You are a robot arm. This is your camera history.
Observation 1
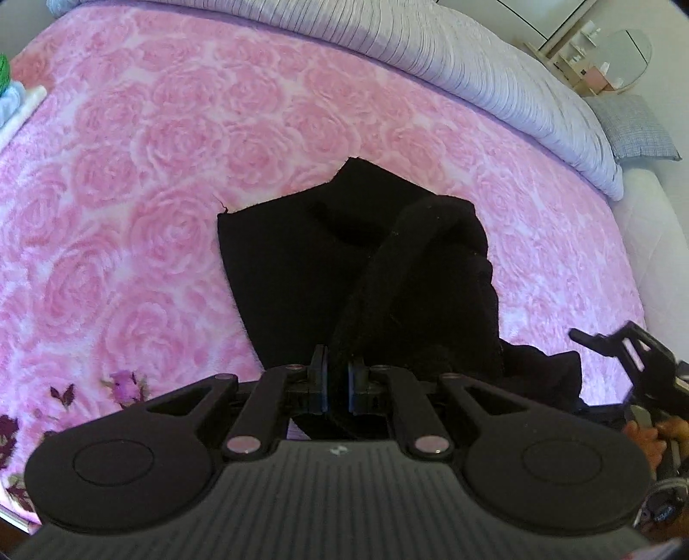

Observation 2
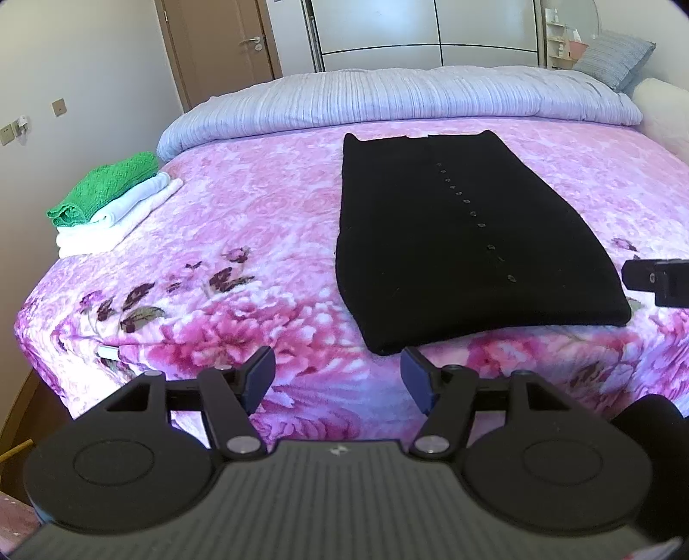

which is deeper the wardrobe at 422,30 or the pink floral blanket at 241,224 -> the wardrobe
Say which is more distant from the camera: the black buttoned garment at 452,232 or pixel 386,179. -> pixel 386,179
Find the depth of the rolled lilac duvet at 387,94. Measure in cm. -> 97.1 centimetres
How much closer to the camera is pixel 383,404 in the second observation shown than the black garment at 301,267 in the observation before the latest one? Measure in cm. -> 4.9 centimetres
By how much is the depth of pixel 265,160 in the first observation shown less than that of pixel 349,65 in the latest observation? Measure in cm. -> 158.5 centimetres
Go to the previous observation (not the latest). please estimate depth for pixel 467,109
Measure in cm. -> 71.9 centimetres
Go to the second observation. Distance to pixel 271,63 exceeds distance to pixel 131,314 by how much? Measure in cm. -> 161.6 centimetres
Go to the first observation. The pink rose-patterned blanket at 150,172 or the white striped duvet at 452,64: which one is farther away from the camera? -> the white striped duvet
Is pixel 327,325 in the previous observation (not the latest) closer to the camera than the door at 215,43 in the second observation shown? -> yes
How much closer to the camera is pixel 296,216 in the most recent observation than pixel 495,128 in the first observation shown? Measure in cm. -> 18.1 centimetres
